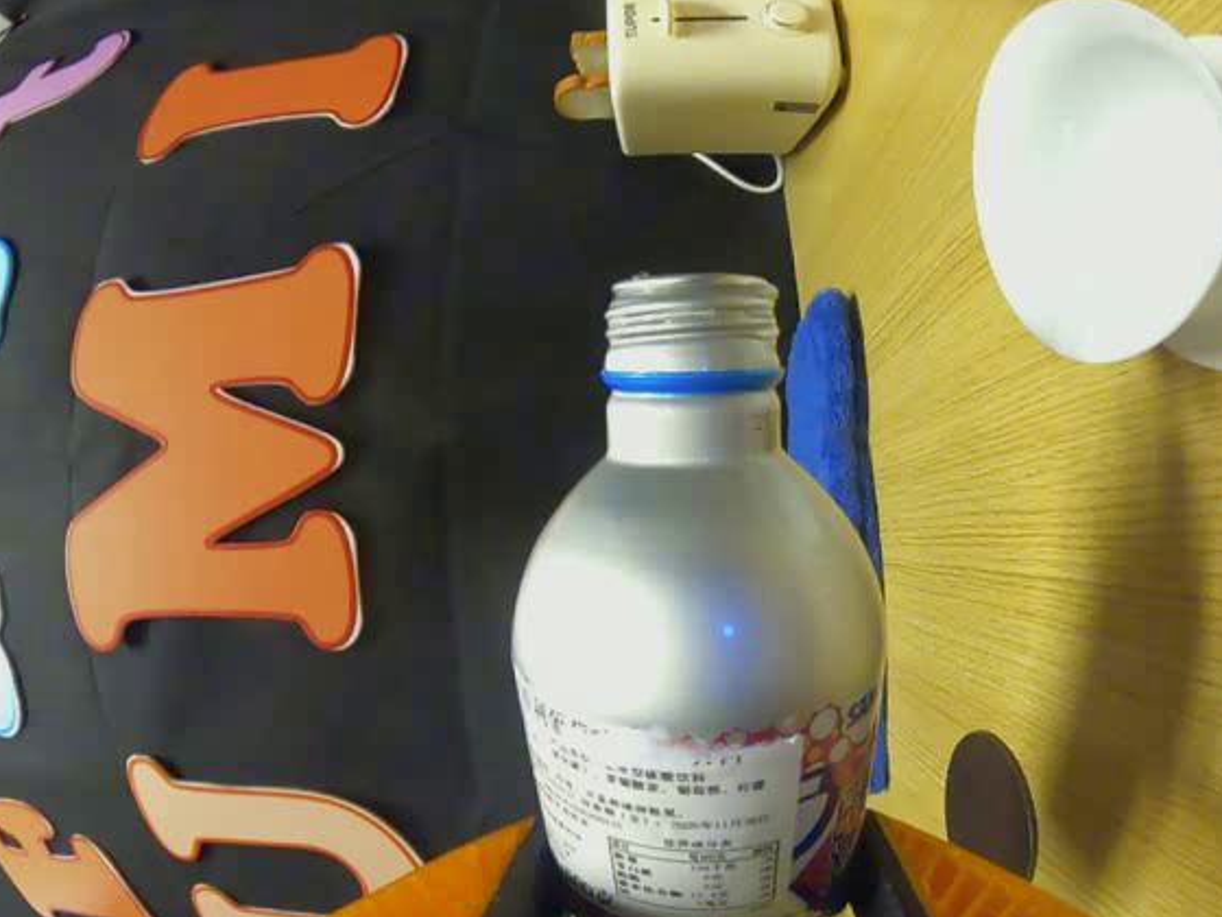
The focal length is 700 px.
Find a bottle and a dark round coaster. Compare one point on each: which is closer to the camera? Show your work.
Bottle: at (697, 592), depth ≈ 9.2 cm
Dark round coaster: at (987, 793), depth ≈ 25.5 cm
Comparison: 9.2 < 25.5
Closer: bottle
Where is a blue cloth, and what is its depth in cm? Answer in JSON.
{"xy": [832, 341], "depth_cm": 39.0}
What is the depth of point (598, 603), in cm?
9.5
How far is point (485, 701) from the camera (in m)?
0.499
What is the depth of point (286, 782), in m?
0.472
